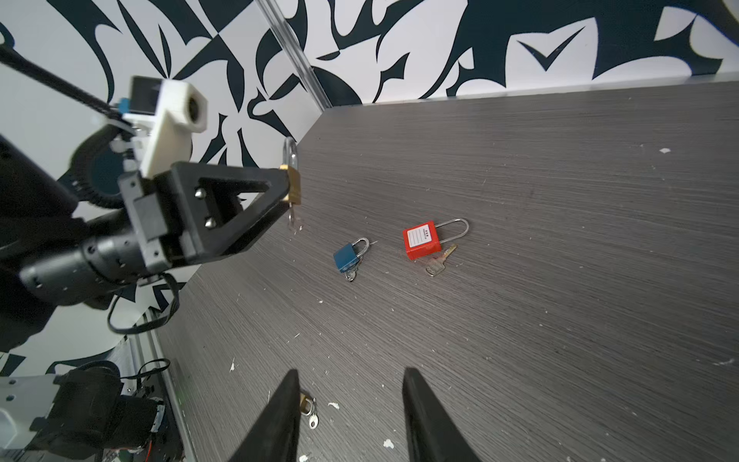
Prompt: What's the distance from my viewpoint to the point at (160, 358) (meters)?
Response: 0.527 m

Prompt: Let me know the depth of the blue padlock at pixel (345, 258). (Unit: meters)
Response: 0.411 m

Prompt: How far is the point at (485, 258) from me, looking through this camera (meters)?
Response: 0.319 m

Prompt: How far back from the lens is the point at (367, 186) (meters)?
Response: 0.507 m

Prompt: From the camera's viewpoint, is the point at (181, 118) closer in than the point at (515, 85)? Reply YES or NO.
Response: YES

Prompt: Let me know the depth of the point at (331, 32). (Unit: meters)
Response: 0.636 m

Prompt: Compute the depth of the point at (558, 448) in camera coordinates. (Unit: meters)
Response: 0.209 m

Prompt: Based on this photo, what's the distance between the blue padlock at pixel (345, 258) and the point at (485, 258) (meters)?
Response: 0.198 m

